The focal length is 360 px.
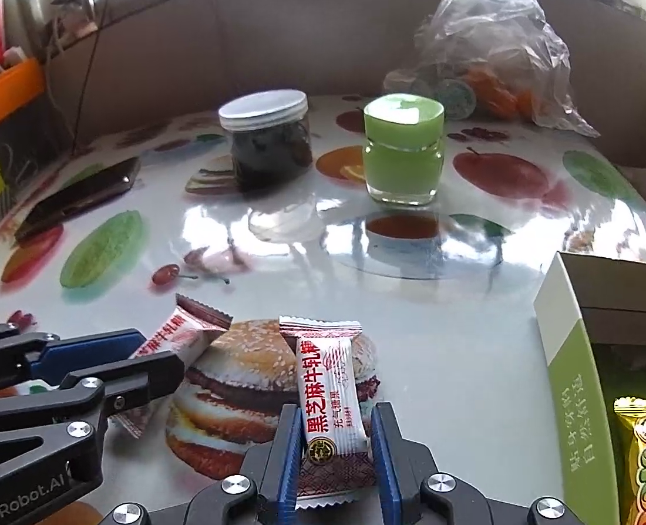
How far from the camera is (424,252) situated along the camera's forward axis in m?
0.20

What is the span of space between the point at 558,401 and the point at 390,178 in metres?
0.16

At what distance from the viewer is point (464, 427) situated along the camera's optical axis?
0.12 m

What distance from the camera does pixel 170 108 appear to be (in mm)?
506

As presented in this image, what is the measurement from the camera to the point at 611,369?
0.12 metres

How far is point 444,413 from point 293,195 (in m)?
0.18

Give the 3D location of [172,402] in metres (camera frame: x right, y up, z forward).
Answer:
(-0.069, -0.061, 0.145)

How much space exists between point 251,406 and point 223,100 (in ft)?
1.62

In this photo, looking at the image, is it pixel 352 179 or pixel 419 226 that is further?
pixel 352 179

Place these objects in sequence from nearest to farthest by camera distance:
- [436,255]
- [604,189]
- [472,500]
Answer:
[472,500] < [436,255] < [604,189]

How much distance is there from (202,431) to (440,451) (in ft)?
0.32

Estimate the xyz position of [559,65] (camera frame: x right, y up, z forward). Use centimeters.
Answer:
(22.2, 20.3, 25.7)

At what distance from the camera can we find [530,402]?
126mm

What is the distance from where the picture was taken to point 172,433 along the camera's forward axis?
0.13 m

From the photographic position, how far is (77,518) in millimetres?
101

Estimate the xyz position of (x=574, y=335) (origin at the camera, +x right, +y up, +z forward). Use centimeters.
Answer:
(9.5, -2.4, 11.1)

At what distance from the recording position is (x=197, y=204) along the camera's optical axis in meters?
0.27

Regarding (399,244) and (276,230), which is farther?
(276,230)

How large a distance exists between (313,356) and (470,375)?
7.1cm

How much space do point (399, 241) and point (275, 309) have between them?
0.276 feet

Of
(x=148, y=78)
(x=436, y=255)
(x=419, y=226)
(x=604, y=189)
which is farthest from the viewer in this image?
(x=148, y=78)

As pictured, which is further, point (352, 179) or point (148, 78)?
point (148, 78)

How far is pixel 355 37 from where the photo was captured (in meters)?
0.43
